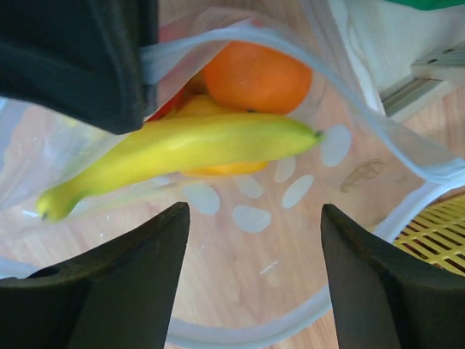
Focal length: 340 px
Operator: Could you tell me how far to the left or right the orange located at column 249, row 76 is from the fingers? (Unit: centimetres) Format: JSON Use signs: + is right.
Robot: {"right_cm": -0.6}
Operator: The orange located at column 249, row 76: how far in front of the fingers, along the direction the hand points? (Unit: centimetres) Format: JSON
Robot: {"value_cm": 10.0}
